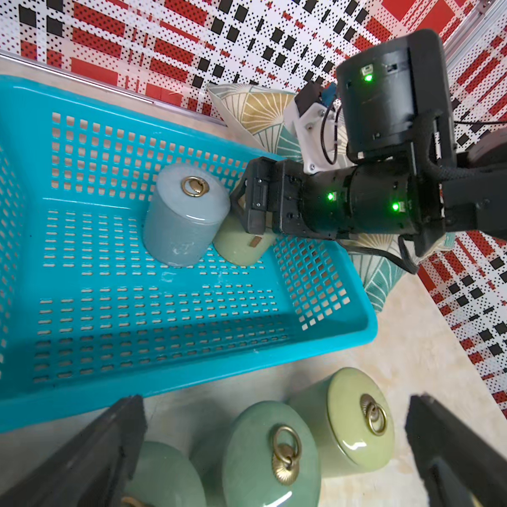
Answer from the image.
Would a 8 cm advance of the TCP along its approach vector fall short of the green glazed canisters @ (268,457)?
Nope
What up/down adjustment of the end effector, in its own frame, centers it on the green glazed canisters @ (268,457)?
Down 11.8 cm
